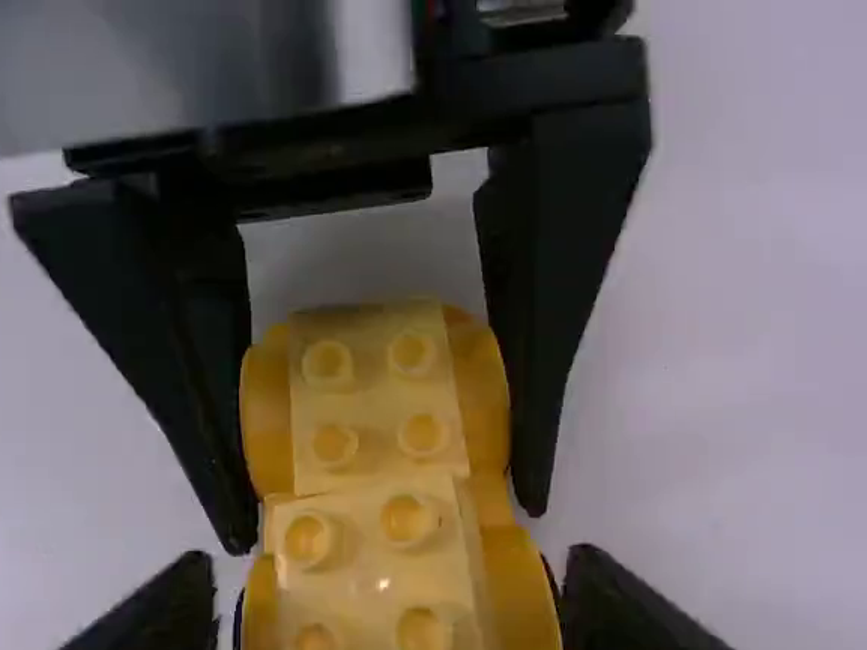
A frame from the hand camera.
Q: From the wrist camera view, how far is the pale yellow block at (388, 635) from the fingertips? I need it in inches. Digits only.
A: 0.3
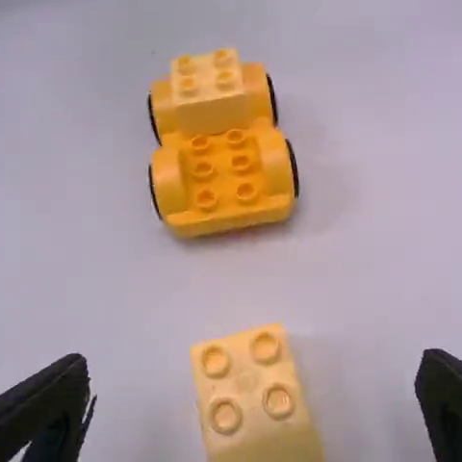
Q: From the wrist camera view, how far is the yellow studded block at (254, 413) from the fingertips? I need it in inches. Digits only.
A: 0.8
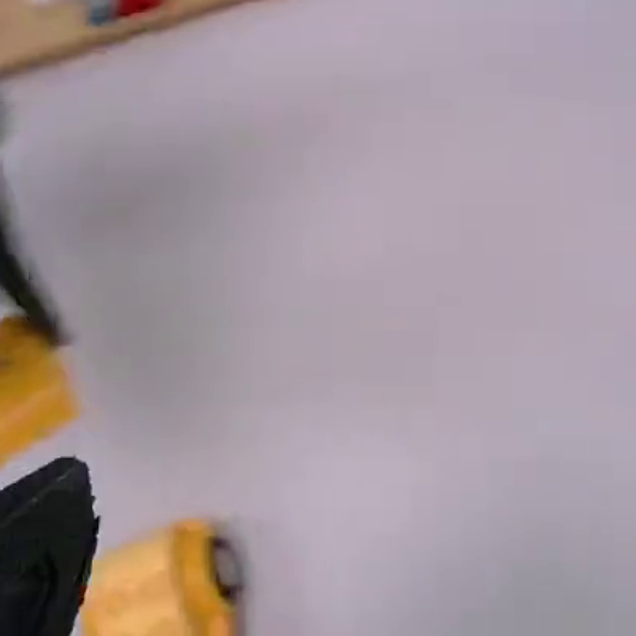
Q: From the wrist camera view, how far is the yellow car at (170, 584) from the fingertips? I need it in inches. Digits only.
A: 7.7
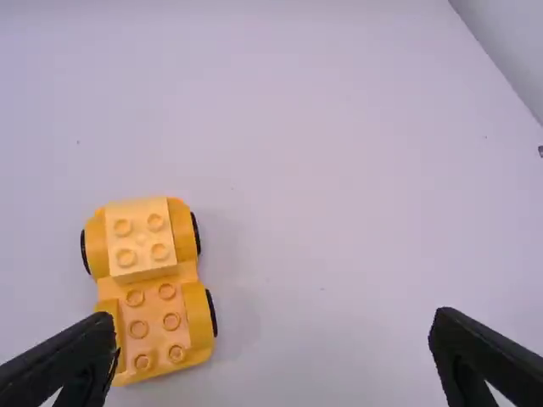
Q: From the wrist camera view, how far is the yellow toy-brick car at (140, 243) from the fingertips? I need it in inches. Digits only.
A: 3.9
